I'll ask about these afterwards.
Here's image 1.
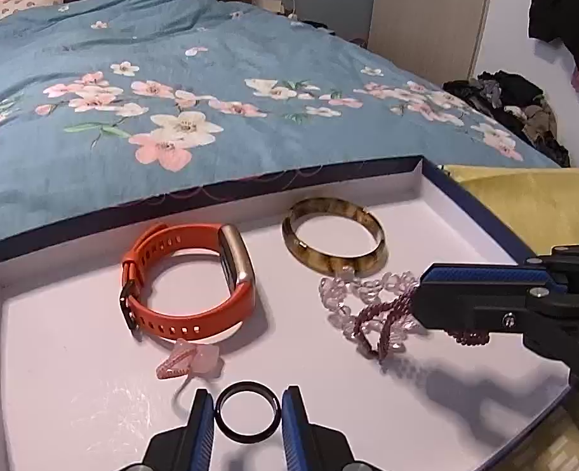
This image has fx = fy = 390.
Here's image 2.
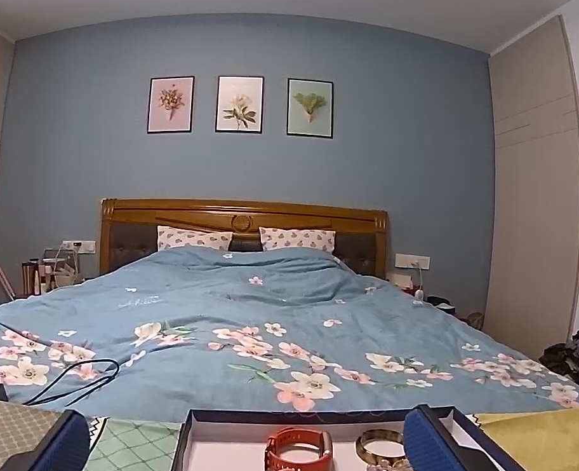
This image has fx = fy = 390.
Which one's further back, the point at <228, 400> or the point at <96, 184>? The point at <96, 184> is farther.
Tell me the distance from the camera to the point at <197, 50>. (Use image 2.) About 2434 mm.
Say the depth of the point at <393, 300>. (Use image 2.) I'd say 1667 mm.
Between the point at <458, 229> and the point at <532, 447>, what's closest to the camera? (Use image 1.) The point at <532, 447>.
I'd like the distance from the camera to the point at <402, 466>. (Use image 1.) 133 mm.
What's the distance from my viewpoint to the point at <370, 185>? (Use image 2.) Its depth is about 2532 mm.
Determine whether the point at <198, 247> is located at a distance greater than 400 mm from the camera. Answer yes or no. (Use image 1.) no
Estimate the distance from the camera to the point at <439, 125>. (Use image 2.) About 2569 mm.
